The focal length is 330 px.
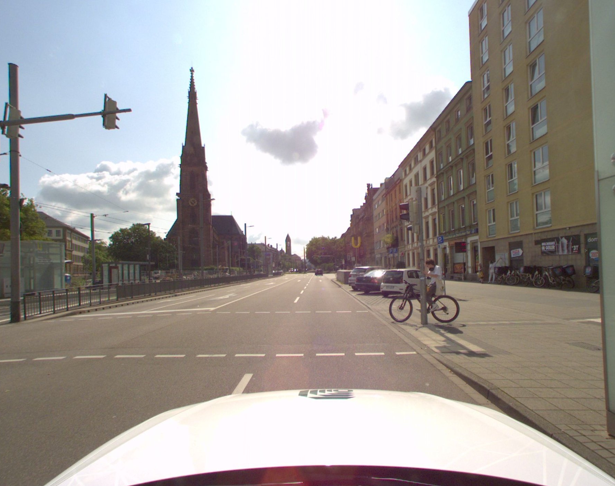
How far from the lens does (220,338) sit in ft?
23.4

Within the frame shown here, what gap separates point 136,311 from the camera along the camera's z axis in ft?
46.6

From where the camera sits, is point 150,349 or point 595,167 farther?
point 150,349

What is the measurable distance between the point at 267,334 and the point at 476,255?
26751 millimetres

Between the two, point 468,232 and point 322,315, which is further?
point 468,232

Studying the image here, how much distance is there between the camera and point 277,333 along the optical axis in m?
7.59

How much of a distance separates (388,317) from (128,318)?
8.84m

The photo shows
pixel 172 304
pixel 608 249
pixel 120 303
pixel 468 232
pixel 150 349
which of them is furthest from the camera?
pixel 468 232

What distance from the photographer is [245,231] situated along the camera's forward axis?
172 ft

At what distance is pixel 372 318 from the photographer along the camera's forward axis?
9745mm

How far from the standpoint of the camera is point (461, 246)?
2958cm

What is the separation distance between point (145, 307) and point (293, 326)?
10.5 metres

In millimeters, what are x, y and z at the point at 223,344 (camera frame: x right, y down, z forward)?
(-1667, 2000, 6634)

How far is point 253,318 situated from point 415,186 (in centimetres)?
598

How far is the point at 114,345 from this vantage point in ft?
22.2

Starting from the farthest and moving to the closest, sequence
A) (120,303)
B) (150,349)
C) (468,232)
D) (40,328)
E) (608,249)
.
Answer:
1. (468,232)
2. (120,303)
3. (40,328)
4. (150,349)
5. (608,249)

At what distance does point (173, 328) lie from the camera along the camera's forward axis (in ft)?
27.9

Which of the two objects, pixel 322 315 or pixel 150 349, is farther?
pixel 322 315

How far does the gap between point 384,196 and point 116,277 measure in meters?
46.1

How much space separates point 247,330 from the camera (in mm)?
8105

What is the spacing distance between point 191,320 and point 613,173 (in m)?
9.92

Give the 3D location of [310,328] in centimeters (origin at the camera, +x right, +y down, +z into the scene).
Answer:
(8, 211, 823)

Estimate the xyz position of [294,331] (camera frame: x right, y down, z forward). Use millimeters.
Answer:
(-299, 2094, 7908)
